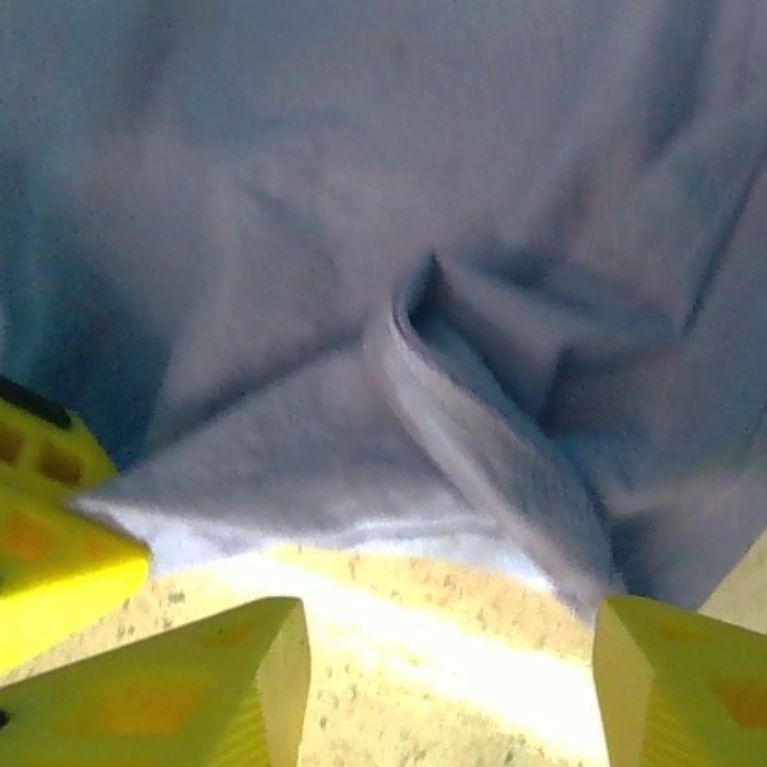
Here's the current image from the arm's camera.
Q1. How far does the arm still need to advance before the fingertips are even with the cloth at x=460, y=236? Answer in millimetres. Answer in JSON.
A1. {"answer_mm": 113}

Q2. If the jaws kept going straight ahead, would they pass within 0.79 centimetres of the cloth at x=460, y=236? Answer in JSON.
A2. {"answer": false}

